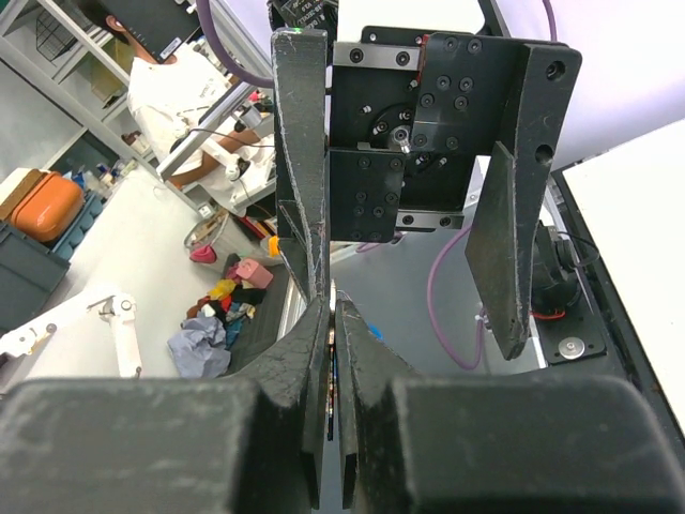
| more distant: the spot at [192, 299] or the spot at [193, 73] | The spot at [192, 299]. |
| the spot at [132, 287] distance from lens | 7 feet. |
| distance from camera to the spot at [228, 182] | 5 feet. |
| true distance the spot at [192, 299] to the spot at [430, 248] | 7 feet. |
